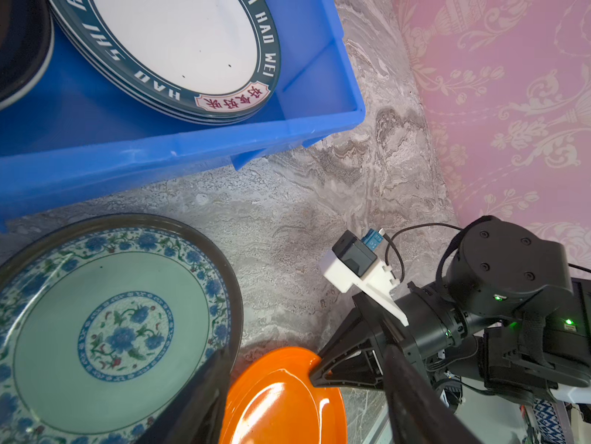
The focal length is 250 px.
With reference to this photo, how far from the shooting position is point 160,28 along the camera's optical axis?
0.21 meters

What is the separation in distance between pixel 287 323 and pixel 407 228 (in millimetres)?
288

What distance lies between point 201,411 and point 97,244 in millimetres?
151

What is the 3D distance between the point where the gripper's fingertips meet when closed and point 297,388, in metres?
0.19

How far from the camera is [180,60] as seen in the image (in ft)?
0.69

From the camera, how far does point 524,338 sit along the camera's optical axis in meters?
0.20

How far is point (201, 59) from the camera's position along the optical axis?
22.2cm

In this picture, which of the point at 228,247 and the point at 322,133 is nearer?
the point at 322,133

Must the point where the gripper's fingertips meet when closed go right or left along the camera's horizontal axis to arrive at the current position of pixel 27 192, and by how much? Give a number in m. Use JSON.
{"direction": "left", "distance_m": 0.101}

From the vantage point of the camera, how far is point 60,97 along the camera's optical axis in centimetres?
17.5

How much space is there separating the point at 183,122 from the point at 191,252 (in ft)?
0.35

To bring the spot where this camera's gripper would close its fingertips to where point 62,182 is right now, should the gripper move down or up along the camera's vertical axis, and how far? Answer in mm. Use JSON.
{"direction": "up", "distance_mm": 63}

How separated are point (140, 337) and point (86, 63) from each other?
7.46 inches

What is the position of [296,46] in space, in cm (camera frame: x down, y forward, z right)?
(-16.8, 25.3, 0.1)

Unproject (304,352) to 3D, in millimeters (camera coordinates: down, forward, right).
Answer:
(119, 245, 10)

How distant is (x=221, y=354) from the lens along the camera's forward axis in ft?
0.30

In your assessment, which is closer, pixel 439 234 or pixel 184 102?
pixel 184 102

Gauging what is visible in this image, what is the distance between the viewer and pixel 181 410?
6.7 centimetres

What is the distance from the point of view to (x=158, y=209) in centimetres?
20.8

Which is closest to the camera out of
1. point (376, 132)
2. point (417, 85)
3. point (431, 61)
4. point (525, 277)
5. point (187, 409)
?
point (187, 409)

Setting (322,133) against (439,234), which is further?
(439,234)

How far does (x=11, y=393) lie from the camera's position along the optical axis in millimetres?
144

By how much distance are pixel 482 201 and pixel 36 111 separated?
0.76 m

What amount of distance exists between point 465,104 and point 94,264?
0.72m

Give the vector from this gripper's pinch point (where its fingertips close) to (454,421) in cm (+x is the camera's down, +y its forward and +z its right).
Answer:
(-0.4, -3.5, 3.5)

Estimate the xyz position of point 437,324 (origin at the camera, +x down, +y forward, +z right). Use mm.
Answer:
(89, 227, 133)

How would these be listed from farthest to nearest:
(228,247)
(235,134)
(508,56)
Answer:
1. (508,56)
2. (228,247)
3. (235,134)
